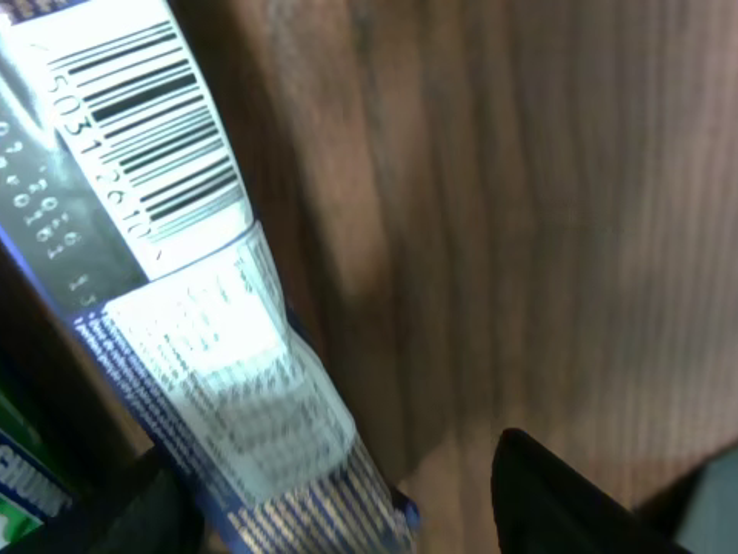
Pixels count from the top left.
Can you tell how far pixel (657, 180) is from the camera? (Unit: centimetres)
11.6

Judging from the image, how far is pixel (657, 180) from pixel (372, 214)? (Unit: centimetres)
6.9

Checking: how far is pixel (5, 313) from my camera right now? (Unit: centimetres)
8.0

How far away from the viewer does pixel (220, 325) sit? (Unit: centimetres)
6.7

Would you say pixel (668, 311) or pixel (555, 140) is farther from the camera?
pixel (668, 311)

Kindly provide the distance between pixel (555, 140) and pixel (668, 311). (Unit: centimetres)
6.4

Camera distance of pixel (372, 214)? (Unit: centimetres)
9.6

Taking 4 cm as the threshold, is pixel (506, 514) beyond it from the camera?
yes

